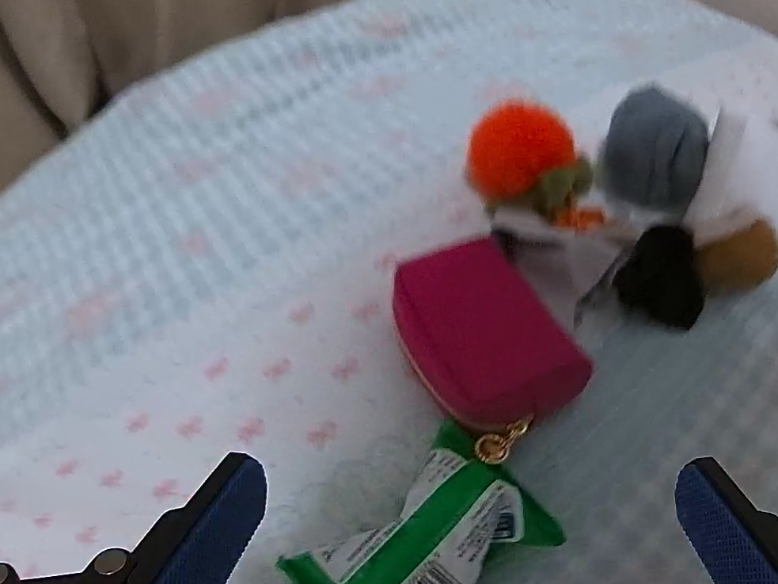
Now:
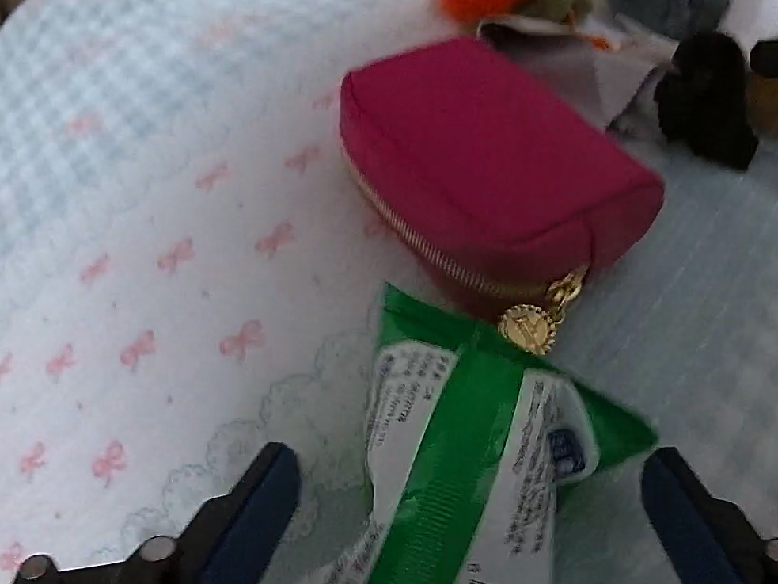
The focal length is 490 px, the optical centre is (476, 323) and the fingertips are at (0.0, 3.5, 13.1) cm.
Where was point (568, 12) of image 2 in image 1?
[568, 193]
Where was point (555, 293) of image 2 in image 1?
[510, 430]
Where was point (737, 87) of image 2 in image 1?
[686, 266]
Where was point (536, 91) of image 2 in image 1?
[519, 291]
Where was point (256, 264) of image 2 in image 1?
[332, 385]
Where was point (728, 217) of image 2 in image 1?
[662, 369]
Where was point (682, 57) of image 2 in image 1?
[640, 249]
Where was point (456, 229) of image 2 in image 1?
[449, 388]
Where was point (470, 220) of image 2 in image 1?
[457, 384]
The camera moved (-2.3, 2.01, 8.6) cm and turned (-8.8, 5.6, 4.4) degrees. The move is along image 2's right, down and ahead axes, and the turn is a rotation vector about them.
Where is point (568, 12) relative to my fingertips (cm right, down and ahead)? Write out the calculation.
In image 1: (568, 193)
Lens distortion: too large to triangulate
Depth by eye ≈ 20.6 cm
Right of the camera ≈ 4.6 cm
Down from the camera ≈ -15.5 cm
Offset = (right, down, depth) - fingertips = (4.6, -15.5, 20.6) - (0.0, 3.5, 13.1) = (4.6, -19.0, 7.5) cm
Between the fingers? no
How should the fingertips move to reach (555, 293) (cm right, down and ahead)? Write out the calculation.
In image 1: (510, 430)
Lens distortion: small
Corrected for the turn = (510, 430) rotated by (8.8, -5.6, -4.4) degrees = (467, 352)
Shift in x = 467 - 555 = -88 px
Pixels from centre = 467 - 476 = -9 px
Depth = (focal length · move right - pixels from centre · move ahead) / shift = (490 · (-2.3) - (-9) · 8.6) / (-88) = (-1127 - (-77.4)) / (-88) = -1049.6 / (-88) = 11.9 cm
Right of the camera = (x - centre x) · depth / focal length = (555 - 476) · 11.9 / 490 = 1.9 cm
Down from the camera = (y - centre y) · depth / focal length = (293 - 323) · 11.9 / 490 = -0.7 cm
Offset = (right, down, depth) - fingertips = (1.9, -0.7, 11.9) - (0.0, 3.5, 13.1) = (1.9, -4.2, -1.2) cm
Between the fingers? no
